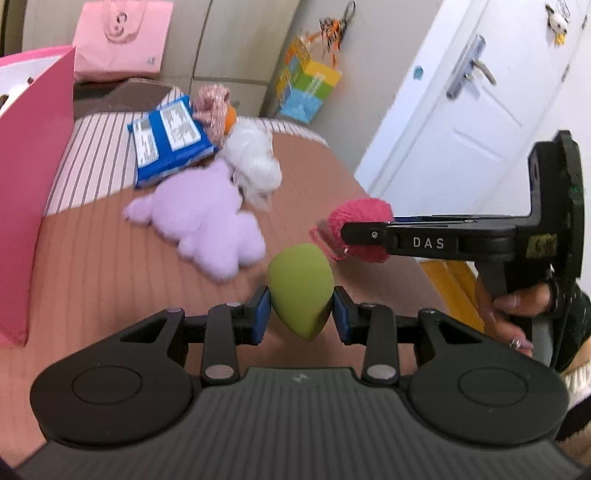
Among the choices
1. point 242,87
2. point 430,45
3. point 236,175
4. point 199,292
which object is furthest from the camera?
point 242,87

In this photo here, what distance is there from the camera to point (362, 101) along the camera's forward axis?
0.674 m

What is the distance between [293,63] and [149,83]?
1.572 feet

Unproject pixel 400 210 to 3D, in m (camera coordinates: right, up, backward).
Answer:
(0.371, 0.064, -0.953)

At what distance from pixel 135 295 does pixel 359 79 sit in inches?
29.17

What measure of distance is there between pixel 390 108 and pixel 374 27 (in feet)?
0.861

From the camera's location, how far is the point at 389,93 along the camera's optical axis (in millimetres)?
599

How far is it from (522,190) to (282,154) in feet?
4.302

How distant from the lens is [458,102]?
650mm

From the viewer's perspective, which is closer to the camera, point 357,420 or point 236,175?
point 357,420

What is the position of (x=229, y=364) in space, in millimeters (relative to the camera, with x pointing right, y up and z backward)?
(-18, -35, -63)

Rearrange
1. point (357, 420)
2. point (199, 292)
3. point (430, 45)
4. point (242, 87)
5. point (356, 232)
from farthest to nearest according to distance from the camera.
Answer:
point (242, 87) > point (430, 45) > point (356, 232) > point (199, 292) > point (357, 420)

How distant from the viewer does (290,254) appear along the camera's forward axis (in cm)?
15.4

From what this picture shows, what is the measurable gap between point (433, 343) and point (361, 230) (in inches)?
5.42

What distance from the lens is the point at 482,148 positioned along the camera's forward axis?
0.852 m

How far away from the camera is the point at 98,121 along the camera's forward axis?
27.3 centimetres

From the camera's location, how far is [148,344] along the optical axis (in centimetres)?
6.5

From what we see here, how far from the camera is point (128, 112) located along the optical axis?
0.375 metres

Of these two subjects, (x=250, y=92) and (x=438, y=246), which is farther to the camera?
(x=250, y=92)

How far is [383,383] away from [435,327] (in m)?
0.036

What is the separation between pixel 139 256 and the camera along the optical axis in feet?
0.589

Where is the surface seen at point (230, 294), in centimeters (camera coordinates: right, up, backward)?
(-4.8, -4.7, -18.8)

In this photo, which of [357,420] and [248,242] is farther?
[248,242]
